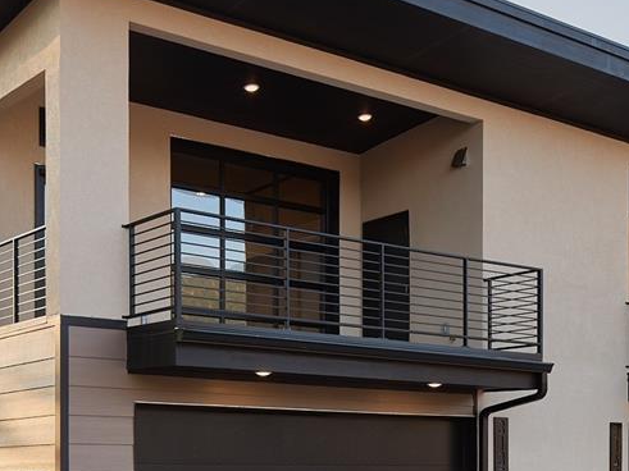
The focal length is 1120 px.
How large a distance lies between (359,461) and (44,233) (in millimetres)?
4115

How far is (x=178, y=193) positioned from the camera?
43.9ft

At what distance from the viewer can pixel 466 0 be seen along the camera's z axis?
38.4 ft

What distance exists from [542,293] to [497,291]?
625mm

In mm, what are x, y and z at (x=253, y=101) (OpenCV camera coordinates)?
(-713, -1552, 13046)

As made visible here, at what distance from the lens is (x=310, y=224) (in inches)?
576

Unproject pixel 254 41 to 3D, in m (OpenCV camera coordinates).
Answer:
(-0.61, -1.97, 11.44)

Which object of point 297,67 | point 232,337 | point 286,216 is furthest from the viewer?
point 286,216

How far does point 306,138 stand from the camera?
14.4 metres

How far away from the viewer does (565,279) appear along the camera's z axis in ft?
46.6

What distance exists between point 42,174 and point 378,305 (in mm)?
4345

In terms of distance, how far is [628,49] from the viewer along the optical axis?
1343 cm

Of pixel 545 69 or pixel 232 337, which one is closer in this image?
pixel 232 337

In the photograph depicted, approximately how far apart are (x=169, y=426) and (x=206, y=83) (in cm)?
398

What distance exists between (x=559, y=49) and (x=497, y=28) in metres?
1.01

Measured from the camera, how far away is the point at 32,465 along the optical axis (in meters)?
10.2

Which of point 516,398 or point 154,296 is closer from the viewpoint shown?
point 154,296

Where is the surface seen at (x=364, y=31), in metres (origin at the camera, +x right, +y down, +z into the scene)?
(0.52, -2.13, 11.74)

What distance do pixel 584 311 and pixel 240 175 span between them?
15.5ft

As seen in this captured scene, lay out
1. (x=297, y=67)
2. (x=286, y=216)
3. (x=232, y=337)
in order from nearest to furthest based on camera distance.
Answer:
(x=232, y=337), (x=297, y=67), (x=286, y=216)

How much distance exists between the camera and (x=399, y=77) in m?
12.7

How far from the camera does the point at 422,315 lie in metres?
13.5
